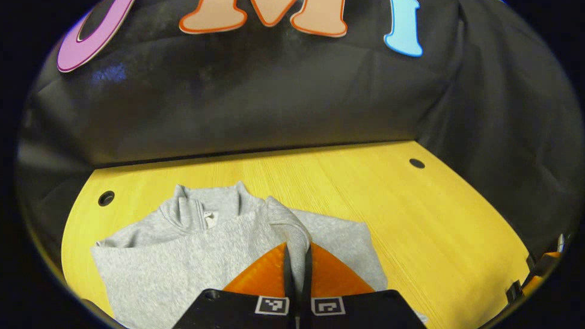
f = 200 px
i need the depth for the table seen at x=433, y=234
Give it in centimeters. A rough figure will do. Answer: 28cm.
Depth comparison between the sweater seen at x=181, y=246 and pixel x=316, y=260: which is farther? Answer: The sweater seen at x=181, y=246.
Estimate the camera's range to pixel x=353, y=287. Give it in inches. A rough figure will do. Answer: 3in.
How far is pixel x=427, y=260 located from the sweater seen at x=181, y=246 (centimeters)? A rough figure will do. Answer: 40cm.
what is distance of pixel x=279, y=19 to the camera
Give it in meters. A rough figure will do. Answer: 0.27m.
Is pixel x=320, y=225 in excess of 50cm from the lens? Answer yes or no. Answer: No.
